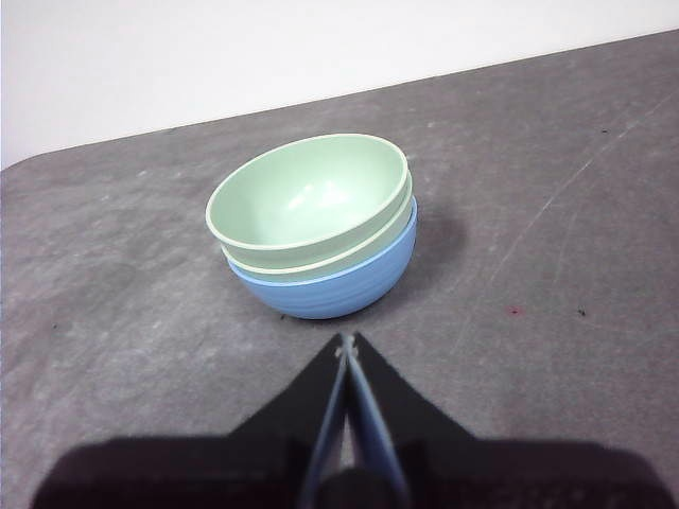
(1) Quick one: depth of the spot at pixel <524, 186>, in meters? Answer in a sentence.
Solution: The depth of the spot at pixel <524, 186> is 0.405 m.
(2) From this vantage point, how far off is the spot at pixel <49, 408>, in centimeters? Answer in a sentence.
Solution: The range from the camera to the spot at pixel <49, 408> is 32.8 cm.
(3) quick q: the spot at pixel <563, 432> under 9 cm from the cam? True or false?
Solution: False
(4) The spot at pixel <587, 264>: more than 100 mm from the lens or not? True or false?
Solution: True
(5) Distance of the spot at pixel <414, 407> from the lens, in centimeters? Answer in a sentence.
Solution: The camera sees the spot at pixel <414, 407> at a depth of 8.9 cm.
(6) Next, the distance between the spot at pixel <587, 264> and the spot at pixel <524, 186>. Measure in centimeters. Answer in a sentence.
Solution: The distance separating the spot at pixel <587, 264> and the spot at pixel <524, 186> is roughly 11.5 cm.
